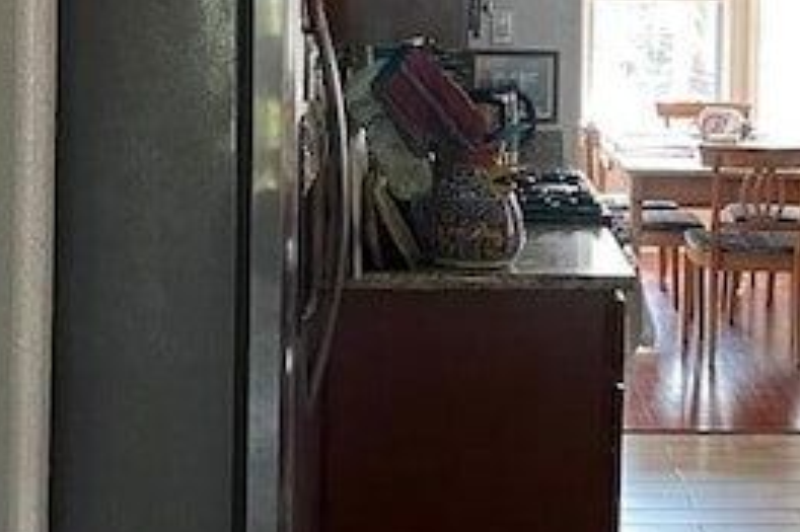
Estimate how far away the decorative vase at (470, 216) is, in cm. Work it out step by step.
Opposite edges: (475, 161), (475, 273)
Real size: about 21.7 cm
Apparent size = 273 - 161 = 112 px
Focal length: about 1960 px
Distance = focal length * real size / apparent size = 1960 * 21.7 / 112 = 379.8 cm
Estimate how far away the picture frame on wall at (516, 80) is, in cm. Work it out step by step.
Opposite edges: (473, 82), (559, 82)
Real size: about 26.5 cm
Apparent size = 559 - 473 = 86 px
Distance = focal length * real size / apparent size = 1960 * 26.5 / 86 = 604.0 cm
